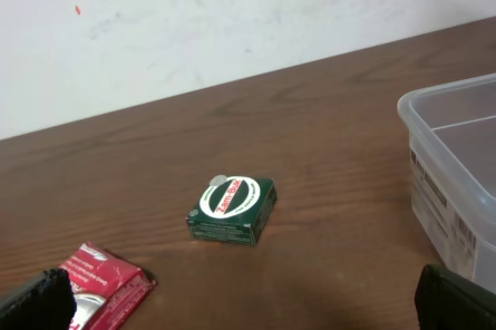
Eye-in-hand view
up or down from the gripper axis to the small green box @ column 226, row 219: down
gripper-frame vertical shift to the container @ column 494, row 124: 0.025 m down
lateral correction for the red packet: left
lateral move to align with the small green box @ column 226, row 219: 0.007 m left
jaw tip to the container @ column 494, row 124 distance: 0.271 m
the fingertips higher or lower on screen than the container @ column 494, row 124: lower
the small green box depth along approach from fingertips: 0.183 m
